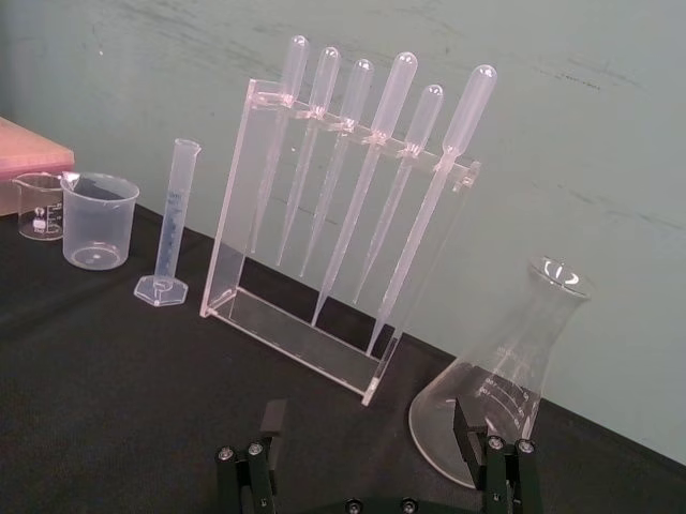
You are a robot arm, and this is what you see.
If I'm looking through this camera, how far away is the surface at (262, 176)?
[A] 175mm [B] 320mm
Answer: B
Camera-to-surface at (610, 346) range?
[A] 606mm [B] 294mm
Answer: A
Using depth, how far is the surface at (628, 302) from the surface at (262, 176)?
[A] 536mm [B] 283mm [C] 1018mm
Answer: A
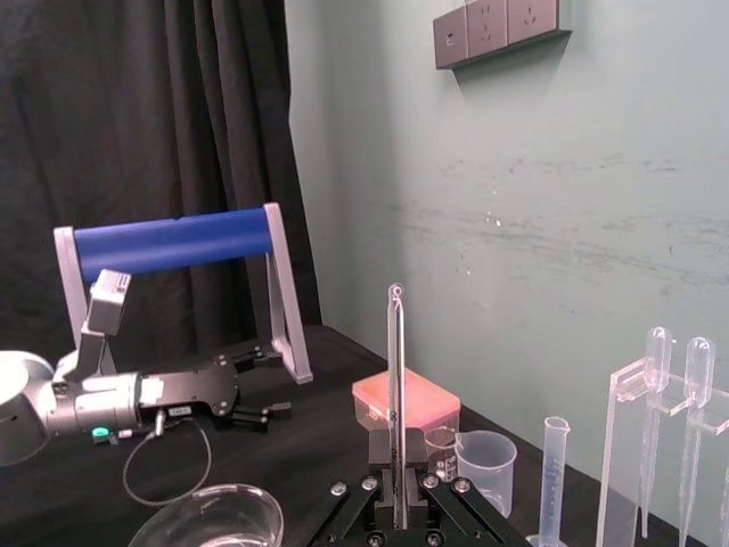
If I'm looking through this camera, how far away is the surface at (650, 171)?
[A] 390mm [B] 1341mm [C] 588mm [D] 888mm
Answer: C
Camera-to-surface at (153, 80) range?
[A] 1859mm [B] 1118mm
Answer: B
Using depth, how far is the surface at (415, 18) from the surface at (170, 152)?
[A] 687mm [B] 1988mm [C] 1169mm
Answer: A
